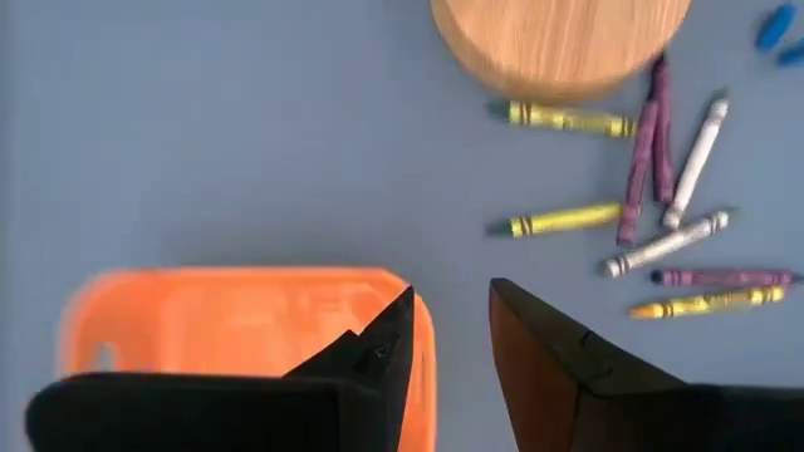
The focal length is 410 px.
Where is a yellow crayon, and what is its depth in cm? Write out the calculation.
Location: (575, 219)
Endpoints: (489, 231), (619, 212)
Size in pixels = √((619 − 489)² + (231 − 212)²) = 131 px
Real size ≈ 7.7 cm
Distance from the camera = focal length × real size / size in pixels = 410 × 7.7 / 131 = 24.1 cm
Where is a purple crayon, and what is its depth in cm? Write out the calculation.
Location: (641, 161)
Endpoints: (624, 245), (652, 99)
Size in pixels = √((652 − 624)² + (245 − 99)²) = 149 px
Real size ≈ 8.8 cm
Distance from the camera = focal length × real size / size in pixels = 410 × 8.8 / 149 = 24.2 cm
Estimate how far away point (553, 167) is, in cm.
23.9
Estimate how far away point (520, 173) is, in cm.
23.9
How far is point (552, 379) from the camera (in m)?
0.068
